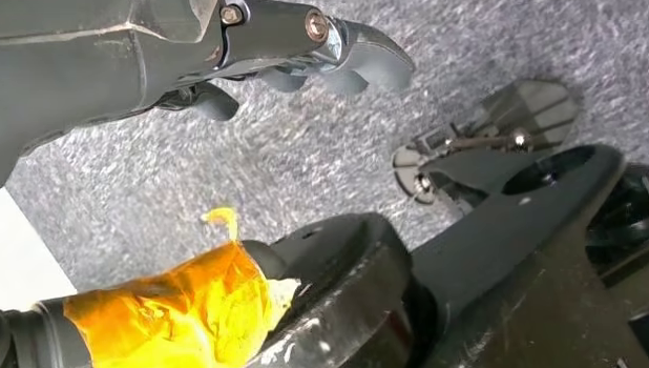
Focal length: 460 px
Operator: Compute the depth of pixel (x=208, y=184) in camera coordinates. Answer in centimeters. Just the number.
Robot: 107.0
Operator: Give the depth of pixel (x=81, y=278) relative to the camera. Answer in centimeters. Just the number.
Robot: 142.0
Operator: What's the depth of pixel (x=474, y=73) in this frame, in centimeters? Just the number.
Robot: 74.0
Operator: Measure the straight-line distance from pixel (x=493, y=65) to pixel (x=531, y=309). Answer in centimeters. Just the number.
Robot: 61.9
Operator: Estimate the distance from the camera to pixel (x=7, y=265). Answer in centimeters. Just the number.
Robot: 137.4
Operator: Tell me which of pixel (x=493, y=65) and pixel (x=531, y=309) sits nearer to the lens.
Robot: pixel (x=531, y=309)
Operator: What distance separates pixel (x=290, y=110) from the camera, in centimeters? Just the number.
Robot: 91.3
